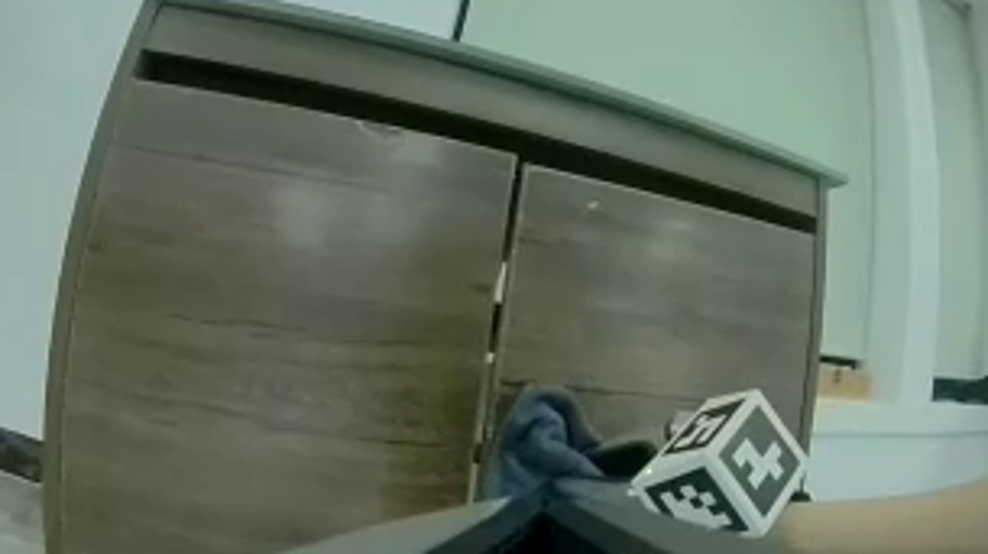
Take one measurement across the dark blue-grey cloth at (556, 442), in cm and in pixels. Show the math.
Physical span ≈ 12.7 cm
Edges: (500, 442), (646, 442)
Span in pixels = 646 - 500 = 146 px
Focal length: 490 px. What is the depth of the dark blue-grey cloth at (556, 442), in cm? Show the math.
Distance from the camera = focal length * physical span / span in pixels = 490 * 12.7 / 146 = 42.6 cm
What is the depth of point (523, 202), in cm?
43.9
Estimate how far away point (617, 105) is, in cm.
46.9
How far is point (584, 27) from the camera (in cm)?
126.4
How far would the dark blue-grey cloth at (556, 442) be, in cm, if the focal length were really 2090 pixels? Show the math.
Distance from the camera = focal length * physical span / span in pixels = 2090 * 12.7 / 146 = 181.8 cm
